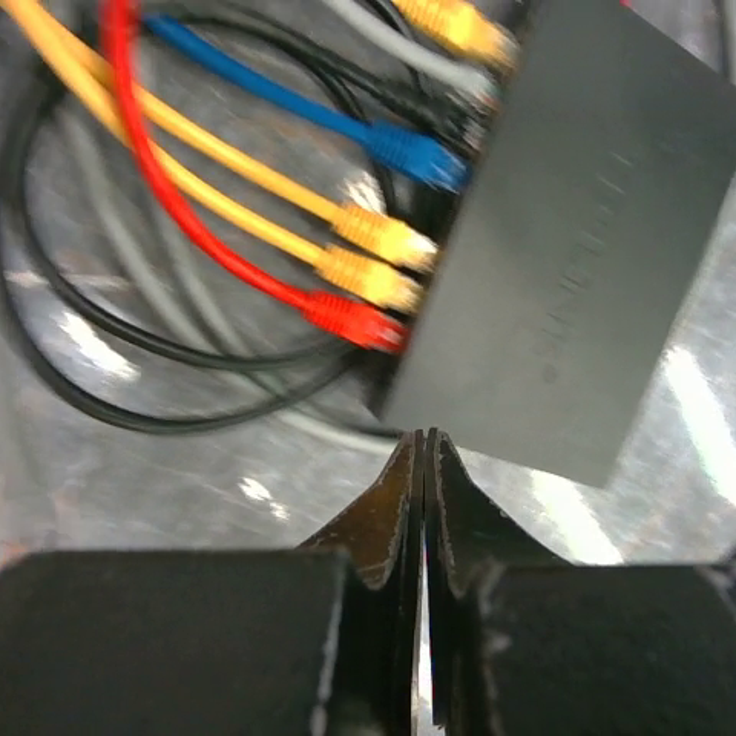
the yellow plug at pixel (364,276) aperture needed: 0.5 in
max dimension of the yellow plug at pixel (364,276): 1.4 in
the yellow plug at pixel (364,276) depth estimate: 7.7 in
